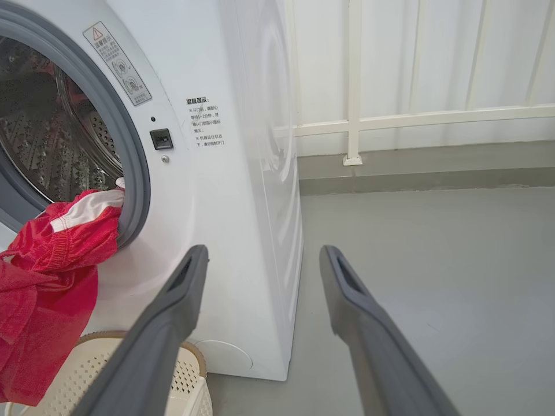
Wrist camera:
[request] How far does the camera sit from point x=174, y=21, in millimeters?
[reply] It's about 217 millimeters away.
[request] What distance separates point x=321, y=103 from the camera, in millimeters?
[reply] Roughly 1021 millimeters from the viewpoint.
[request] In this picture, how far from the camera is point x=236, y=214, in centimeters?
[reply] It's 30.7 centimeters away.
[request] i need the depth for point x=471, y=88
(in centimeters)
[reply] About 95.5 centimeters.
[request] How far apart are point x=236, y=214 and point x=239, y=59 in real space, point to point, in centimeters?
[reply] Close to 15.4 centimeters.
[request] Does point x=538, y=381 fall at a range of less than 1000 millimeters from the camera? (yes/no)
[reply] Yes
